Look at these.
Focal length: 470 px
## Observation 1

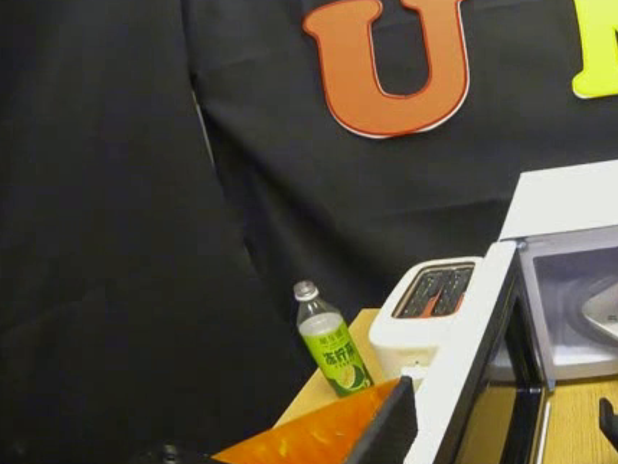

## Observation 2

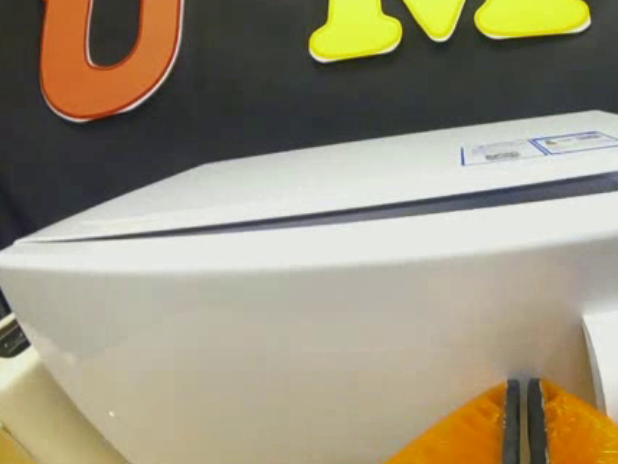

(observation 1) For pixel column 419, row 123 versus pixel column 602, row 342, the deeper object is pixel column 419, row 123.
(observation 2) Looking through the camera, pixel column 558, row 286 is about 119 mm away.
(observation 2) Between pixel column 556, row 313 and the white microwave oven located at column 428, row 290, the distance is 40 mm.
